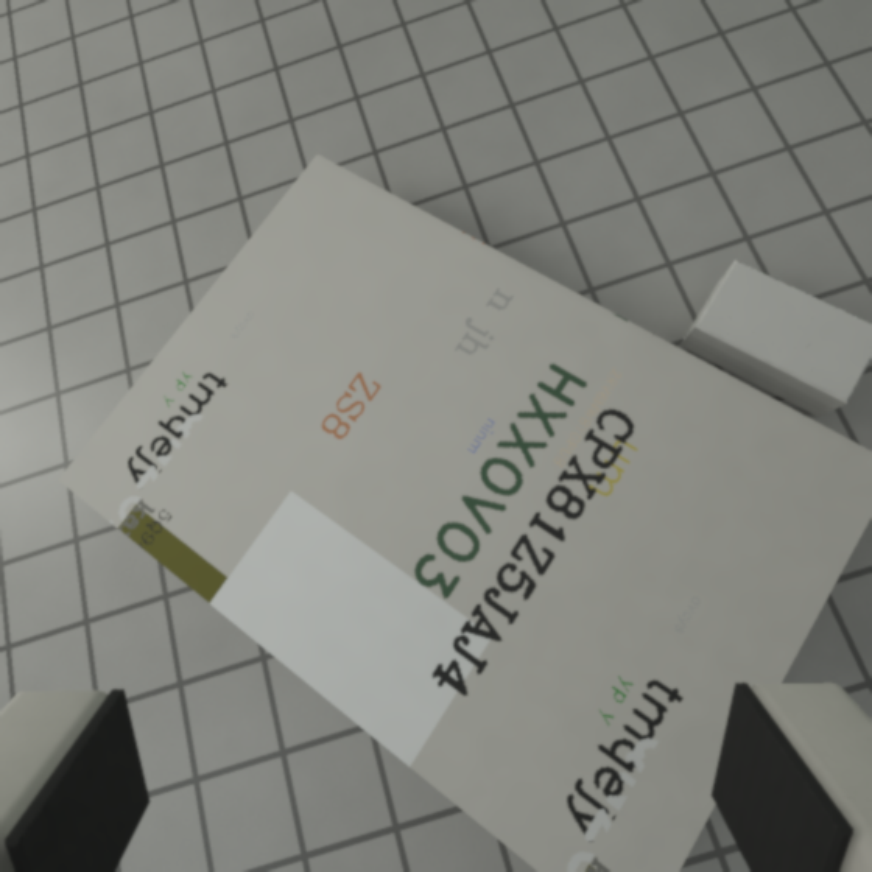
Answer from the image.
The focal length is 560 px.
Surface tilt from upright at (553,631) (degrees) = 90°
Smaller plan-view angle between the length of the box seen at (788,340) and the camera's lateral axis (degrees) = 33°
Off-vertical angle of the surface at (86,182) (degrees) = 90°
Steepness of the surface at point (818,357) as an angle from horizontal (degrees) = 0°
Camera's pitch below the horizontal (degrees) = 75°
